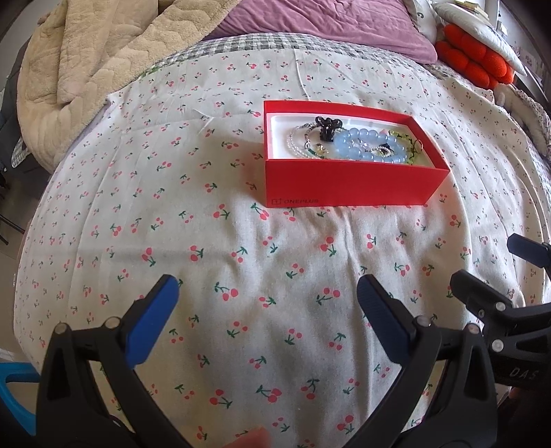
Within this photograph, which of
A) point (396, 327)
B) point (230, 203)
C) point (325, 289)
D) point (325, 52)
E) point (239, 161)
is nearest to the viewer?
point (396, 327)

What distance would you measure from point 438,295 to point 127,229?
0.992ft

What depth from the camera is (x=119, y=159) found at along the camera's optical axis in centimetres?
22.7

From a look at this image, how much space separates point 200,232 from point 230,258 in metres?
0.035

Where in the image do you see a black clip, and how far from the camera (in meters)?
(327, 125), 0.174 meters

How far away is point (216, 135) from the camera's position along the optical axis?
0.222 meters

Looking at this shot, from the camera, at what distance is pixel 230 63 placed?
0.295m

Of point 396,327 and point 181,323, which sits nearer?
point 396,327

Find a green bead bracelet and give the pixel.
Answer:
(411,151)

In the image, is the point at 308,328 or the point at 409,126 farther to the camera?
the point at 409,126

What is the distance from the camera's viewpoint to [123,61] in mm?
301

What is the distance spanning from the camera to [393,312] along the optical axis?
0.072 m

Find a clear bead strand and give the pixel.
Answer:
(298, 142)

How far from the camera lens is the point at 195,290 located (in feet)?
0.485

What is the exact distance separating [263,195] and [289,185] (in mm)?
38

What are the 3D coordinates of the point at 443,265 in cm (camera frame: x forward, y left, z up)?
(15.5, -16.1, -4.1)

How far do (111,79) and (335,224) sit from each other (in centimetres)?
54.6

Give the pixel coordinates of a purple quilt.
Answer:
[320,22]

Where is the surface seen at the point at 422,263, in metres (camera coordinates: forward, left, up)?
(0.164, -0.139, -0.038)

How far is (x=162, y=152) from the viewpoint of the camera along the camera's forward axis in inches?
8.63

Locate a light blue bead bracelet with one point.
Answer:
(365, 145)

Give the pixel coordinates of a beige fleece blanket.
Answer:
[88,61]

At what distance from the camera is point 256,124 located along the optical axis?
0.244 meters
